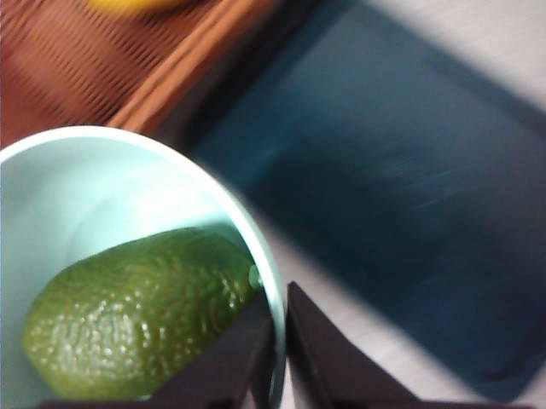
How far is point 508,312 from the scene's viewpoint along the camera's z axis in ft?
0.72

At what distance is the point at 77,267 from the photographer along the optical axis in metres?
0.13

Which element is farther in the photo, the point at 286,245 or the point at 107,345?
the point at 286,245

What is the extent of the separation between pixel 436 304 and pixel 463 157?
0.298 ft

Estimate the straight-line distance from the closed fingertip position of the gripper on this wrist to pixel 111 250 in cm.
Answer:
6.1

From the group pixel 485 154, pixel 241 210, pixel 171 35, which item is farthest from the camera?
pixel 171 35

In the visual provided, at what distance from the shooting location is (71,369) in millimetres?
113

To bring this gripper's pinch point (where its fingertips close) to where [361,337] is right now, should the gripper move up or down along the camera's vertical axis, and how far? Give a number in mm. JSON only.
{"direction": "down", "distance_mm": 53}

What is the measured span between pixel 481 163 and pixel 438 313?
94 millimetres

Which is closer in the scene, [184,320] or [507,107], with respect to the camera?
[184,320]

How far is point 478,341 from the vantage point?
8.69 inches

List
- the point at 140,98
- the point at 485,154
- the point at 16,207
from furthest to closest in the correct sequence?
1. the point at 485,154
2. the point at 140,98
3. the point at 16,207

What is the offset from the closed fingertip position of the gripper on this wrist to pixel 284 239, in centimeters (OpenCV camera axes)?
(0.2, -0.6, 12.4)

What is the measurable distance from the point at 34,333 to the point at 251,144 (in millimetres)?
173

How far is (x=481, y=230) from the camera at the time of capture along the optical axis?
0.752ft

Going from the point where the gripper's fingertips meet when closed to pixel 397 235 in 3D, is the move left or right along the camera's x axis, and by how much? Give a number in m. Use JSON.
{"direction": "right", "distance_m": 0.071}

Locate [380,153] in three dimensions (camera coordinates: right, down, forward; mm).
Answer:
(64, -32, 245)

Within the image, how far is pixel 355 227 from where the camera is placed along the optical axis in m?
0.24

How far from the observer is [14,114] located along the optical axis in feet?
0.93

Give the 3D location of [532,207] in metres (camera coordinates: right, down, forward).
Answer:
(0.148, 0.002, 0.227)

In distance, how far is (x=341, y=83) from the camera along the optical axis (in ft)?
0.84

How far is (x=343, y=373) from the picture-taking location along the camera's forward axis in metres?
0.07

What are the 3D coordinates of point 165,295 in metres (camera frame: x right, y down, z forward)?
(-0.035, 0.028, 0.116)

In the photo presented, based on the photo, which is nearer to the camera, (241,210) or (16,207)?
(241,210)

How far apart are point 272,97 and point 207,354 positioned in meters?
0.21

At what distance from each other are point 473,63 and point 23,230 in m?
0.26

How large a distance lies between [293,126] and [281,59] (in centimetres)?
4.9
